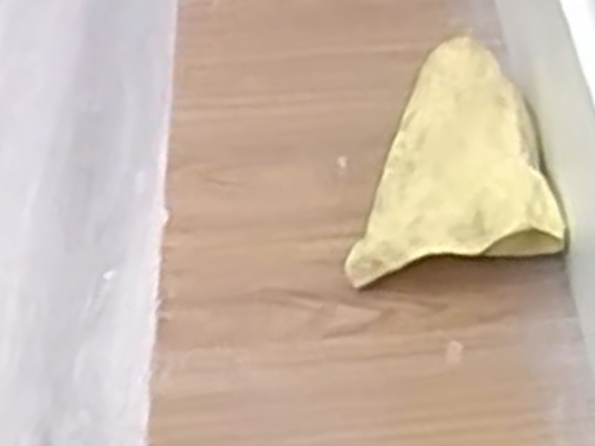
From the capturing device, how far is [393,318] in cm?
87.7

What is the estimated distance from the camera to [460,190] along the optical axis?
886 mm

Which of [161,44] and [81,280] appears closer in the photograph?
[81,280]

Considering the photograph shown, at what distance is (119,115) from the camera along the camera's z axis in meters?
1.06

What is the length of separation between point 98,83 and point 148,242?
0.750 feet

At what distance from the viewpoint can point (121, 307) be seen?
0.92m

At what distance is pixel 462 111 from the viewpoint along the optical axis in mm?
952

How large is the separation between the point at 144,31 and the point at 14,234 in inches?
11.93

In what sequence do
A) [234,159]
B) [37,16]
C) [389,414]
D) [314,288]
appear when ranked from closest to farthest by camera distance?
[389,414] → [314,288] → [234,159] → [37,16]

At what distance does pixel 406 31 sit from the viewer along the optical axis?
1094 mm

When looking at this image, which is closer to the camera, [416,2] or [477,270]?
[477,270]

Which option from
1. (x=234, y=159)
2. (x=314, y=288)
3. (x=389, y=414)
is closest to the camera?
(x=389, y=414)

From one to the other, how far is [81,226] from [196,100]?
190 millimetres

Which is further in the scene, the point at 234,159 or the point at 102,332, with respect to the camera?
the point at 234,159

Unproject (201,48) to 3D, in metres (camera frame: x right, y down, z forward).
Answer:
(-0.087, -0.160, 1.160)

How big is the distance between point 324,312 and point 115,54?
39.9cm

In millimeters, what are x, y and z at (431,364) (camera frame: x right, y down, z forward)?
(91, 96, 842)

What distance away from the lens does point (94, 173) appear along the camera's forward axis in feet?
3.26

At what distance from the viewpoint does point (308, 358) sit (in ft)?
2.82

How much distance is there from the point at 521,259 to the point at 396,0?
343mm

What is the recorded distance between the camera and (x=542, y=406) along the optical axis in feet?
2.62

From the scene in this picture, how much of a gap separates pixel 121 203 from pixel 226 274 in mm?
112

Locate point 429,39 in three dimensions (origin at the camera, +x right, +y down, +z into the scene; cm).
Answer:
(11.5, -16.0, 107.7)
